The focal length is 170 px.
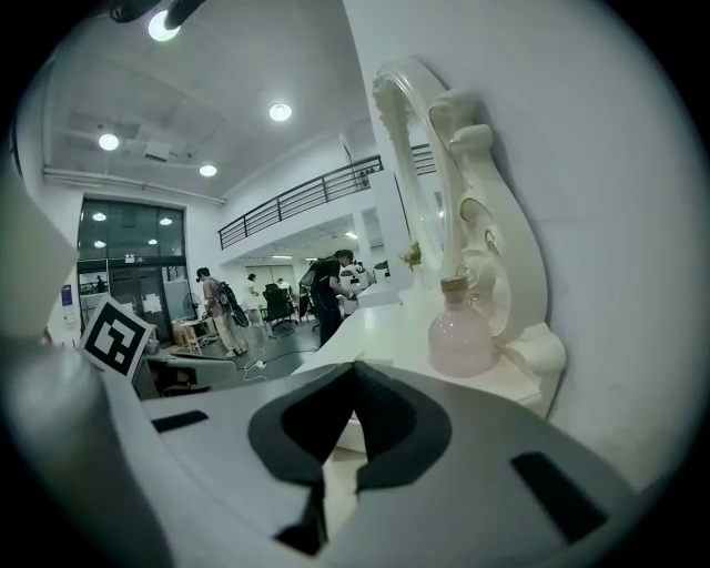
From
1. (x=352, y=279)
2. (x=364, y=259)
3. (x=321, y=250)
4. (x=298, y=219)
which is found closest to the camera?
(x=352, y=279)

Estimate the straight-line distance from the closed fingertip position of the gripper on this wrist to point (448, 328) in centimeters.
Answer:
12.3

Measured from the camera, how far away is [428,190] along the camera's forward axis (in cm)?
298.5

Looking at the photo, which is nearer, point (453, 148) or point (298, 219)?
point (453, 148)

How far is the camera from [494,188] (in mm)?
136

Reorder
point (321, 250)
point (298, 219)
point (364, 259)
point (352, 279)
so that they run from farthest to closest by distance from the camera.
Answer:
point (321, 250), point (298, 219), point (364, 259), point (352, 279)

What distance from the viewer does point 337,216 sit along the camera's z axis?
3.752m

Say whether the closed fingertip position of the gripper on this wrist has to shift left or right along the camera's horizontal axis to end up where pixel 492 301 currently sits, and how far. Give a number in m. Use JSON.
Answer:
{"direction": "right", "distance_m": 0.166}

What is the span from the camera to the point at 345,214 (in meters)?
3.694

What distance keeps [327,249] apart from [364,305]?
12.091 feet

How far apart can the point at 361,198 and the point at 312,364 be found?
12.450 feet

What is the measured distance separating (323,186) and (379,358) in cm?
446.7

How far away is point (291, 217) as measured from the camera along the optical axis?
4117 millimetres

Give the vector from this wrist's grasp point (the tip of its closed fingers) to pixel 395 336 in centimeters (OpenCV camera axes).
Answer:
(13.3, 11.9, 40.0)

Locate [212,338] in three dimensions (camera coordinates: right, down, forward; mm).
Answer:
(-3373, 1344, 3142)

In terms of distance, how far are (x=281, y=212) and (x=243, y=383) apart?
4143mm

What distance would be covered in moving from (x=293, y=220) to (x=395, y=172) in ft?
11.217

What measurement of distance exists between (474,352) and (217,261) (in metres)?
6.849

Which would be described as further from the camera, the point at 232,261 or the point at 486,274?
the point at 232,261

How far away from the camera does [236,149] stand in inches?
130.46

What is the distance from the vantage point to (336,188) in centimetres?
381.7

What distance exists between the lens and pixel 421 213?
620 millimetres

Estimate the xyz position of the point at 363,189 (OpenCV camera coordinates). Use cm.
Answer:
(18.3, -215.8, 360.0)

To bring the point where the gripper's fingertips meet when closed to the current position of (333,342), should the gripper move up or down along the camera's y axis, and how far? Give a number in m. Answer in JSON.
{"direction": "down", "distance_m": 0.157}

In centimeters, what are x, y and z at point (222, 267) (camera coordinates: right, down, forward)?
(-464.5, -49.4, 496.0)

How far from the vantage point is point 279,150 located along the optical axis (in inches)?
149.51

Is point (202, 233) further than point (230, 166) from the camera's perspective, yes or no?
Yes
